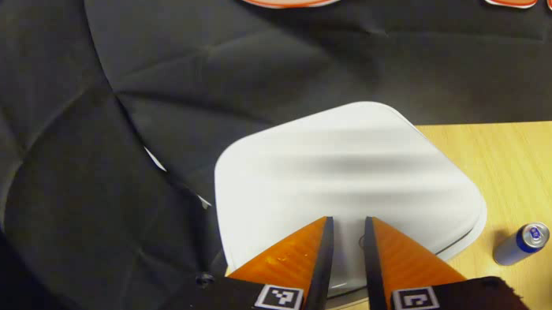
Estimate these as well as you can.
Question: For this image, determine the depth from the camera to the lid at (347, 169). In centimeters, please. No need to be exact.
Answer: 23 centimeters, roughly.

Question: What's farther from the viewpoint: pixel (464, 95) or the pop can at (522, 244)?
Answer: Farther: pixel (464, 95)

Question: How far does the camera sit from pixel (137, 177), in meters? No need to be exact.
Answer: It's about 0.66 meters away.

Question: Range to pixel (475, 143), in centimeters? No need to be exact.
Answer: Close to 50 centimeters.

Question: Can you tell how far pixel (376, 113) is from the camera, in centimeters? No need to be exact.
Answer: 28 centimeters from the camera.

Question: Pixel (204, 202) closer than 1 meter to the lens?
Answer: yep

